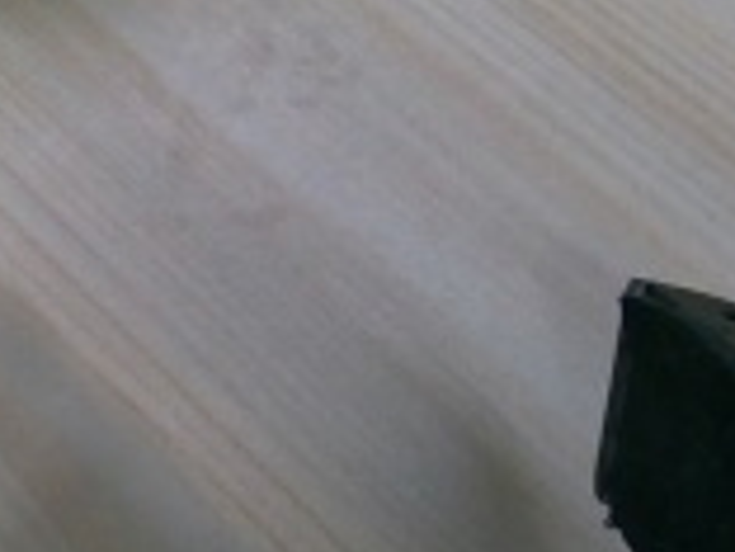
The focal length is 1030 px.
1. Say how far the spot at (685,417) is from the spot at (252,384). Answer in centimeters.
About 5.1 centimeters
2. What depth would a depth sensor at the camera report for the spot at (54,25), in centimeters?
About 13.1 centimeters
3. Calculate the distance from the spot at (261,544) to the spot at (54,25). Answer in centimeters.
About 7.2 centimeters
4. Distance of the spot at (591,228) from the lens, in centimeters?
About 13.5 centimeters
